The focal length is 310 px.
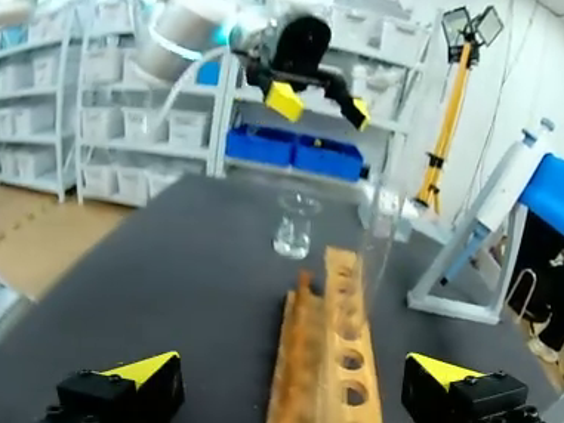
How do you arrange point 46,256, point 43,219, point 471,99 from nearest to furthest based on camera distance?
point 46,256
point 43,219
point 471,99

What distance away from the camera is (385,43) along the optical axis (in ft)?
5.36

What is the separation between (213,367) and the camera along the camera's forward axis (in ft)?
0.88

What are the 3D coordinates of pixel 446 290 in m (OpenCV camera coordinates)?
(0.279, 0.129, 0.466)

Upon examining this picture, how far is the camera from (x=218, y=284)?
0.39 meters

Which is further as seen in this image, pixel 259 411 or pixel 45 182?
pixel 45 182

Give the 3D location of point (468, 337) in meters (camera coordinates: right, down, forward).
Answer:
(0.261, 0.170, 0.353)

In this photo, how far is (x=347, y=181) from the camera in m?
1.90

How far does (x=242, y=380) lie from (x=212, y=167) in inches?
73.16

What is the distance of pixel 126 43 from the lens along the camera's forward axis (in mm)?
2150

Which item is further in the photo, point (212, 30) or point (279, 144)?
point (279, 144)

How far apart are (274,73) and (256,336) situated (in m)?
0.31

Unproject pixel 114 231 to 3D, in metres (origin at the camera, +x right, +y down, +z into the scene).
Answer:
(-0.280, 0.026, 0.469)

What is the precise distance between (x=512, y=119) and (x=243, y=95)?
7.311 feet

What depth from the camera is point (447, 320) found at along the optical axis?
0.39 m

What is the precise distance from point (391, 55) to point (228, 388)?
191.7 centimetres

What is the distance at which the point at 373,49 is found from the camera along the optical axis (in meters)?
1.64

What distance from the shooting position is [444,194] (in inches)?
93.78

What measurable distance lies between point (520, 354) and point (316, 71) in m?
0.49

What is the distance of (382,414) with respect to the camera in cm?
23.6

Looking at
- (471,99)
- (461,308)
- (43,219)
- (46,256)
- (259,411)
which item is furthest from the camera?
(471,99)

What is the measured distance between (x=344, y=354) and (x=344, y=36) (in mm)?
1907

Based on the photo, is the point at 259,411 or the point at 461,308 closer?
the point at 259,411
